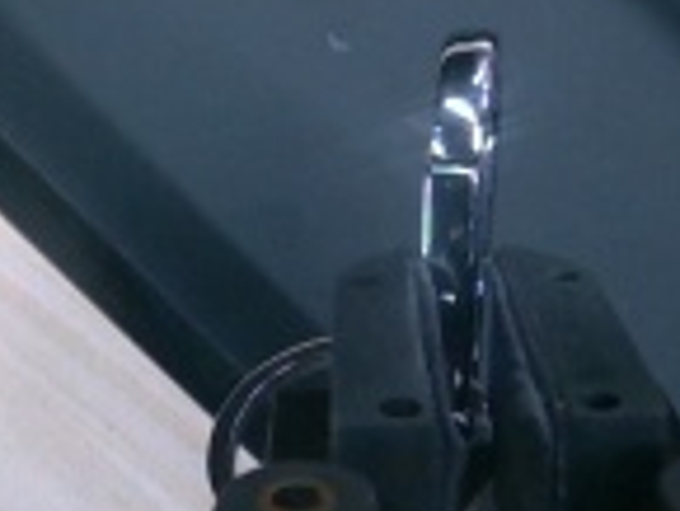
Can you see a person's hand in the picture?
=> No, there's no hand in view.
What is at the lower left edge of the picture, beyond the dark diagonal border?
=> It's a pale, light beige surface.
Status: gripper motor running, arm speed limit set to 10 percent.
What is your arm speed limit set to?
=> 10 percent.
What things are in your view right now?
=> I can see a pair of dark gripper fingers, a shiny metallic object, a dark cable, a dark blue-grey surface and a pale surface.
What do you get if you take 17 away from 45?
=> 28.
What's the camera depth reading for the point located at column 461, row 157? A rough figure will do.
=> That's 11 centimetres.
